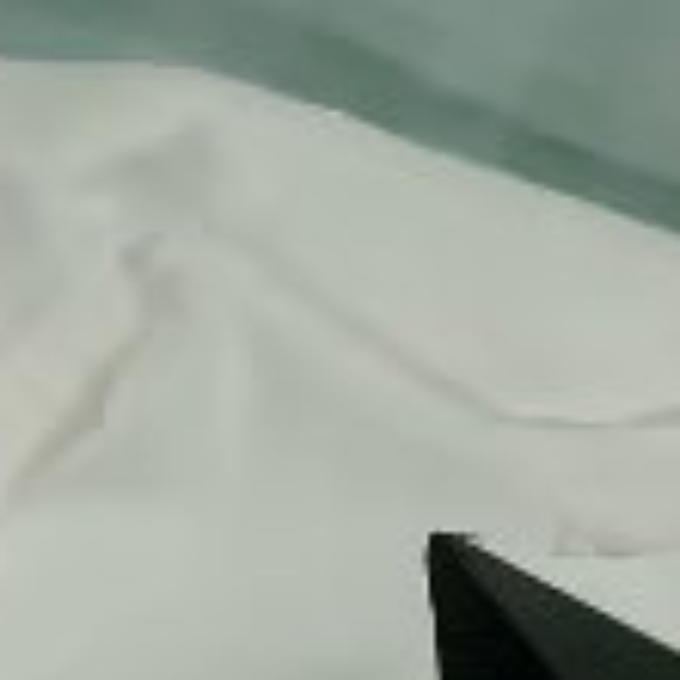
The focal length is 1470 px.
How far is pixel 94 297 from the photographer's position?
0.291 meters

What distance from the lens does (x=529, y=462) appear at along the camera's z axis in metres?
0.415

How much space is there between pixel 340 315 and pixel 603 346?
4.14 inches

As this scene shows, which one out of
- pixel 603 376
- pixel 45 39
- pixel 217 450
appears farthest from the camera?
pixel 603 376

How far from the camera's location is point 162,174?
0.290m

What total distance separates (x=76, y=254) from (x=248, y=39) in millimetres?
55

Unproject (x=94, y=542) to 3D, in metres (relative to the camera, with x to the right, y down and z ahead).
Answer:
(-0.053, 0.044, 0.318)

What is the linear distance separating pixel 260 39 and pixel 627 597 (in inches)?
10.09

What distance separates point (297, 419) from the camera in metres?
0.346

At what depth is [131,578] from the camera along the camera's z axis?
33.1 cm

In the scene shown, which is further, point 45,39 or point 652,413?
point 652,413

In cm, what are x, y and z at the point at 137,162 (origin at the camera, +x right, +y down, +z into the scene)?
(-3.9, -3.5, 28.5)

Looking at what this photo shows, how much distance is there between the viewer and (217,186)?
0.302 meters

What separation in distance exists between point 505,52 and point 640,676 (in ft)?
0.883

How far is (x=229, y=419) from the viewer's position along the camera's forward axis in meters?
0.331

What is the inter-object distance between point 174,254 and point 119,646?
0.317 ft

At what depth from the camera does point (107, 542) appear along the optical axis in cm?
32.1

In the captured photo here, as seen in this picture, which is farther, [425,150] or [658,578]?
[658,578]

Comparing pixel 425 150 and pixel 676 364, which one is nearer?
pixel 425 150

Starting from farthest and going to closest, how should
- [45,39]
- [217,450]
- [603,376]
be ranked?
[603,376] > [217,450] > [45,39]

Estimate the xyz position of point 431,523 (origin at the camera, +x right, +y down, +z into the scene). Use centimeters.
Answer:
(2.4, 4.9, 39.7)

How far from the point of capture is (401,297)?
354 mm

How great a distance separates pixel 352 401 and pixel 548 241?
0.070m
